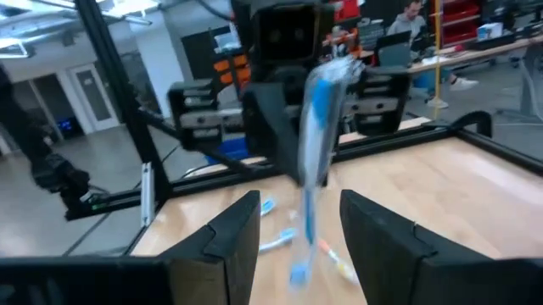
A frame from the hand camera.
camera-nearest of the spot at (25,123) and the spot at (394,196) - The spot at (394,196)
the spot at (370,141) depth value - 27.1 inches
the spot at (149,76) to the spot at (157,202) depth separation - 174.3 inches
